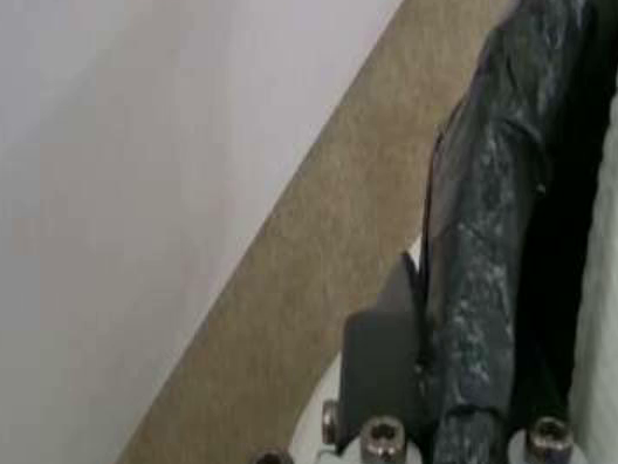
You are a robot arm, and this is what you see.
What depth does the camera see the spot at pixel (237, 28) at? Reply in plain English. The depth of the spot at pixel (237, 28) is 40.3 cm.
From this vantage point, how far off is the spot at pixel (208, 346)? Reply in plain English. The camera is separated from the spot at pixel (208, 346) by 53.1 cm.
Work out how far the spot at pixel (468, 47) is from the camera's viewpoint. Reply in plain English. The estimated depth of the spot at pixel (468, 47) from the camera is 73.7 cm.
